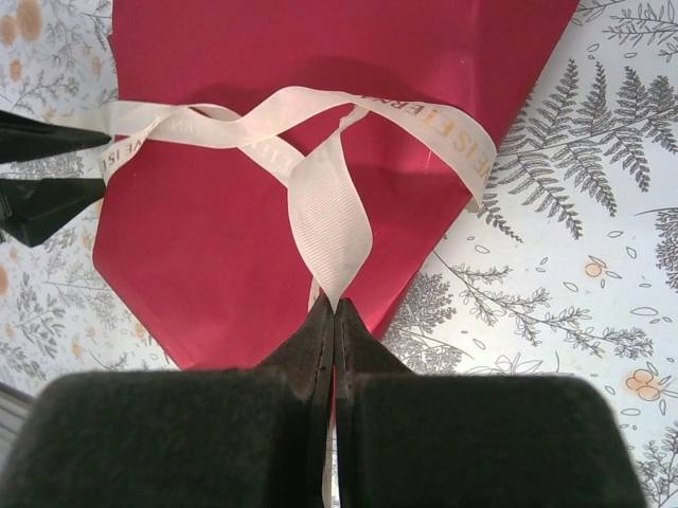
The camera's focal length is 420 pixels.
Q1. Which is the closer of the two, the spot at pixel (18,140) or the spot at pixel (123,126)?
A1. the spot at pixel (18,140)

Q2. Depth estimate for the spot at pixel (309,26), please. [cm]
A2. 23.2 centimeters

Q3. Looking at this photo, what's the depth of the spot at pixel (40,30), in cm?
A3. 39.8 centimeters

